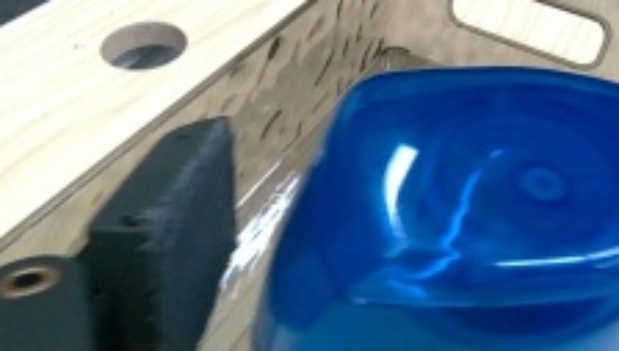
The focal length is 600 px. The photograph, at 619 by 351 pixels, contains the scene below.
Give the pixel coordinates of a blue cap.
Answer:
(507, 214)

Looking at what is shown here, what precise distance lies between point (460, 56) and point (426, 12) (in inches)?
1.26

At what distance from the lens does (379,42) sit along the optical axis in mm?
345

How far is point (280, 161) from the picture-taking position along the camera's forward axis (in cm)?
29.5

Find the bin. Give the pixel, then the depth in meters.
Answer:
[404, 17], 0.339 meters

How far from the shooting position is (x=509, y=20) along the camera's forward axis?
0.379 meters

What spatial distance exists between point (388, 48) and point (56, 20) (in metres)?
0.206

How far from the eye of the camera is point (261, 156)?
0.278m

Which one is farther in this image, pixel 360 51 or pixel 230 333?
pixel 360 51

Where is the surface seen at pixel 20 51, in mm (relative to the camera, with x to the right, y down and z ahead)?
(-166, -73, 353)

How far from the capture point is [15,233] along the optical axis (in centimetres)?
17.5

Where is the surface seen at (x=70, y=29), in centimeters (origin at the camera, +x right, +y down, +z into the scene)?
(-14.5, -9.0, 36.9)

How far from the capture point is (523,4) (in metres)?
0.393

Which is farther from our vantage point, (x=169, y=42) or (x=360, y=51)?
(x=169, y=42)

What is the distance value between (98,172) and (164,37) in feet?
0.642

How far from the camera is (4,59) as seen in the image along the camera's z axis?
347mm

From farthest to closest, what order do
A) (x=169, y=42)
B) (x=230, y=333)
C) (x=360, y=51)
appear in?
(x=169, y=42)
(x=360, y=51)
(x=230, y=333)

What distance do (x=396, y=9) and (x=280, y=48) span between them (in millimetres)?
113

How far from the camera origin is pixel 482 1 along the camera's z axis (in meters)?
0.395
